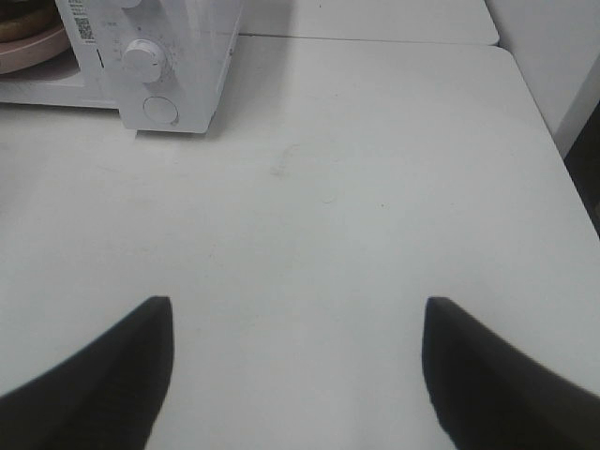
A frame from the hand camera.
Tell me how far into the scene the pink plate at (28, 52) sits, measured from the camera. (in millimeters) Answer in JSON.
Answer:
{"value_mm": 501}
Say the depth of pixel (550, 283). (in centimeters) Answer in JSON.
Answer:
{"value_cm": 41.8}
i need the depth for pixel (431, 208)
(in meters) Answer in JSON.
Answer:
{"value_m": 0.476}
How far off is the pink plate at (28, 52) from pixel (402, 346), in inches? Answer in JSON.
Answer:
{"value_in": 18.8}
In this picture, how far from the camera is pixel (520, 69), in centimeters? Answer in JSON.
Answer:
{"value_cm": 65.6}
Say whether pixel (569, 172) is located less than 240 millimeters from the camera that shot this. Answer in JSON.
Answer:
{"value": false}
